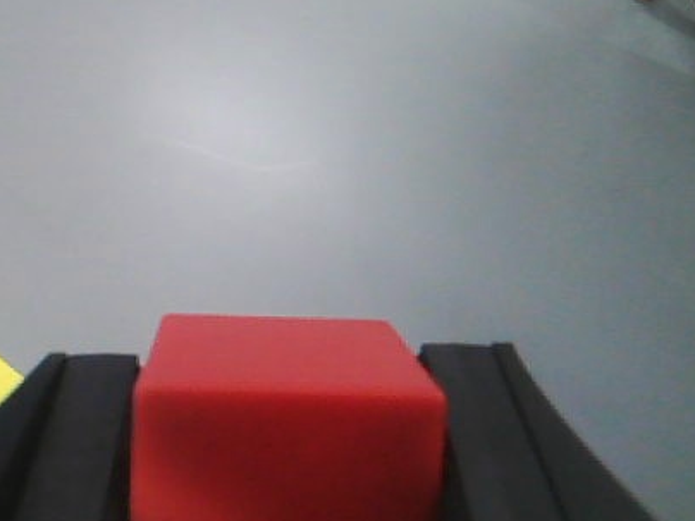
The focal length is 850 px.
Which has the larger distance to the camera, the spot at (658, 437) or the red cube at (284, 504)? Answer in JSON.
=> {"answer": "spot at (658, 437)"}
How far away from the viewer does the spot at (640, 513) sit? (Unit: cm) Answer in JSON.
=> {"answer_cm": 9}
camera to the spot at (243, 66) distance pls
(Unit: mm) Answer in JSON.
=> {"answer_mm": 1458}
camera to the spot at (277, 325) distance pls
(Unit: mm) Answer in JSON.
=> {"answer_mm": 124}
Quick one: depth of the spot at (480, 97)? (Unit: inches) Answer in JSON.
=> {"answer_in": 58}
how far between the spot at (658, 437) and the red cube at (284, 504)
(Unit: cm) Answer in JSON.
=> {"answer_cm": 119}
